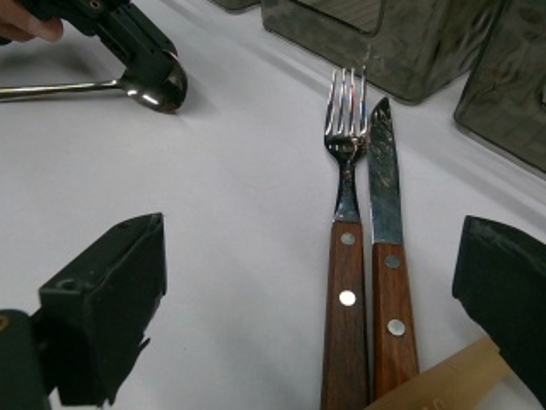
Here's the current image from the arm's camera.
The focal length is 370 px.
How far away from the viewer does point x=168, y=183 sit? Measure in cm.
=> 19 centimetres.
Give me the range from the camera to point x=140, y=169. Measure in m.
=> 0.20 metres.
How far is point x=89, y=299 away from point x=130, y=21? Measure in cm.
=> 20 centimetres.
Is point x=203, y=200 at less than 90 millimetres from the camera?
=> Nope.
